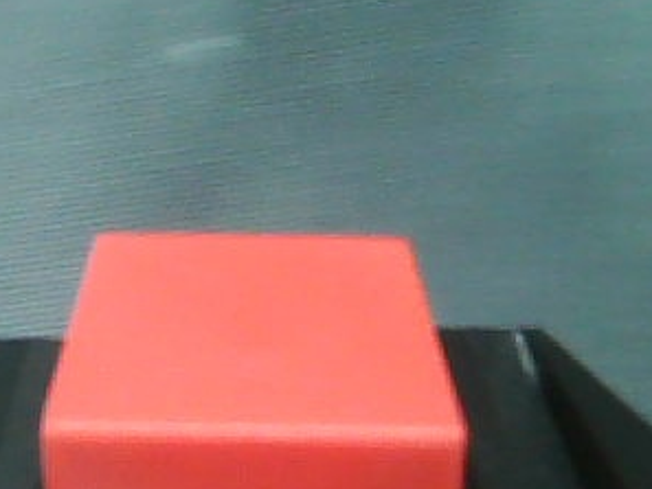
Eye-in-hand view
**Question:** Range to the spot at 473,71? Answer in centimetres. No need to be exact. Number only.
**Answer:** 21

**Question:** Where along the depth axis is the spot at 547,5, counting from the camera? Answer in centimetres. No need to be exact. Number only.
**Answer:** 21

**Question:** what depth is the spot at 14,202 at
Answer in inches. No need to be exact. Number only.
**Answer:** 9

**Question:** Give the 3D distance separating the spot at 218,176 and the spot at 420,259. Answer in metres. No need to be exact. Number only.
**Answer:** 0.04

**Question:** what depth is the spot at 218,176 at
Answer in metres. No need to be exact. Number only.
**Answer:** 0.22

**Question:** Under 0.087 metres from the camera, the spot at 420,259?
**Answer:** no

